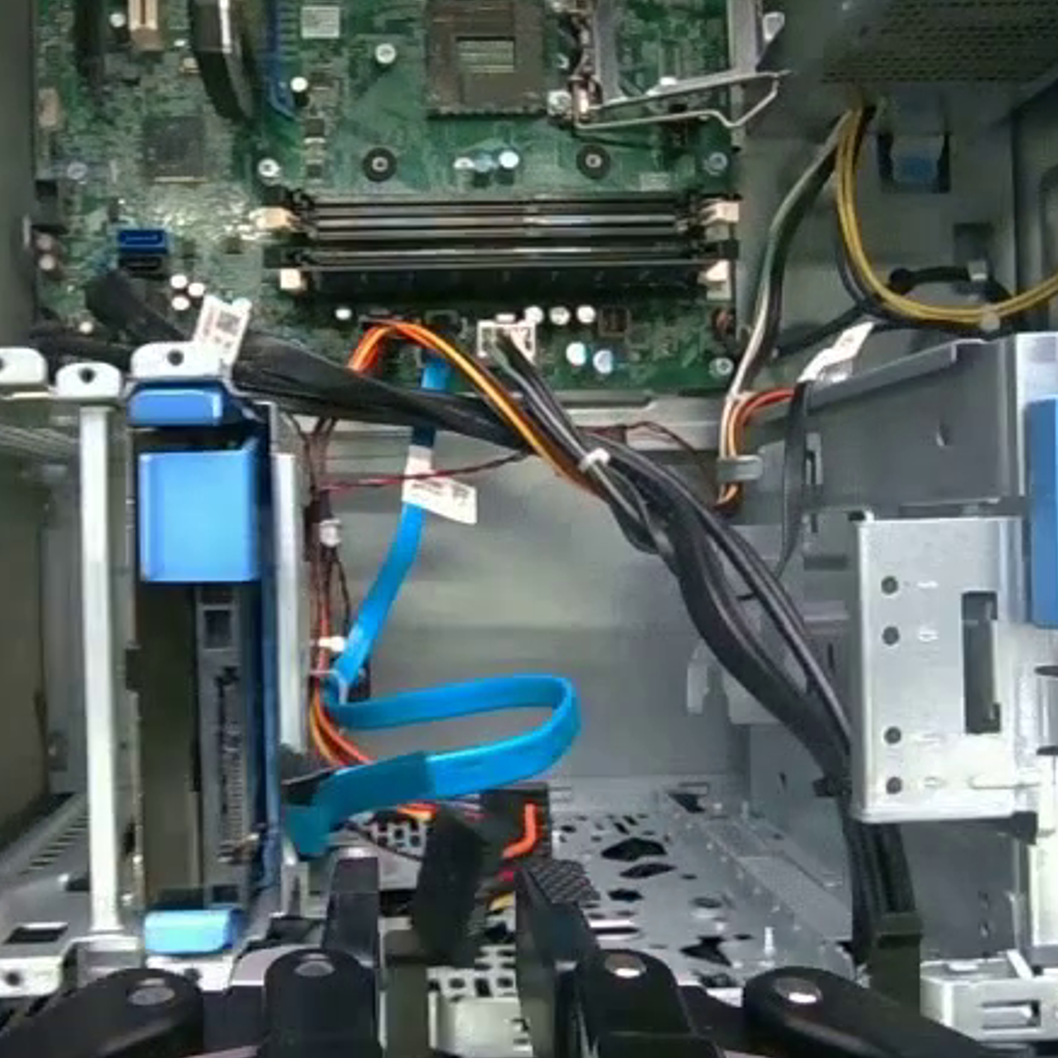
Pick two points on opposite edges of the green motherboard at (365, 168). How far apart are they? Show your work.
True span ≈ 24.3 cm
Edges: (39, 168), (734, 168)
Span in pixels = 734 - 39 = 695 px
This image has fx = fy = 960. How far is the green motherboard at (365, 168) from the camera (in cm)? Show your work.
Distance from the camera = focal length * true span / span in pixels = 960 * 24.3 / 695 = 33.6 cm
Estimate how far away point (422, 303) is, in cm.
32.8
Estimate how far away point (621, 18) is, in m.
0.33
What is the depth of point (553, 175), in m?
0.34
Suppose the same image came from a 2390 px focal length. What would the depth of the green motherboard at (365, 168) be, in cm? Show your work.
Distance from the camera = focal length * true span / span in pixels = 2390 * 24.3 / 695 = 83.6 cm
